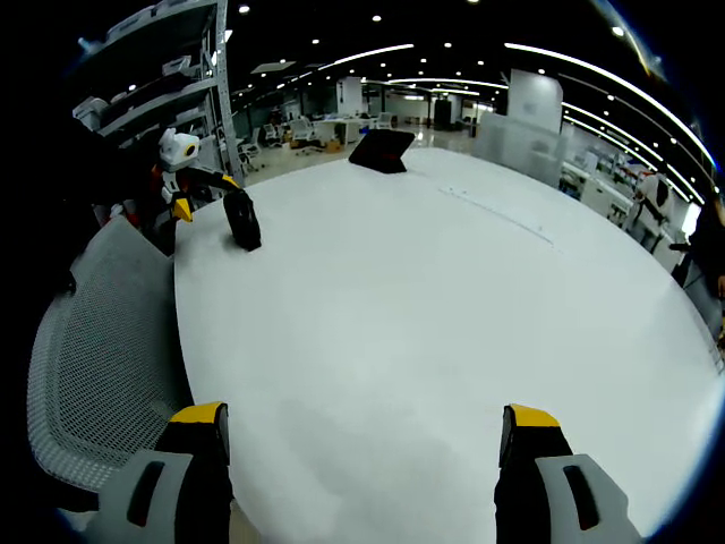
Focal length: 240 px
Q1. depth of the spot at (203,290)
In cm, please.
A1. 28.3

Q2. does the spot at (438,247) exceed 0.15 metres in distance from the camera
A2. Yes

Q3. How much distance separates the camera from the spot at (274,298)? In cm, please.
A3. 26.9

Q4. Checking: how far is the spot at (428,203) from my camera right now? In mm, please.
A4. 440

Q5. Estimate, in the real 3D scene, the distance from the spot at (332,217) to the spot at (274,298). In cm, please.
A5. 19.8

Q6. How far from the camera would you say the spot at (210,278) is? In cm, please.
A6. 30.1

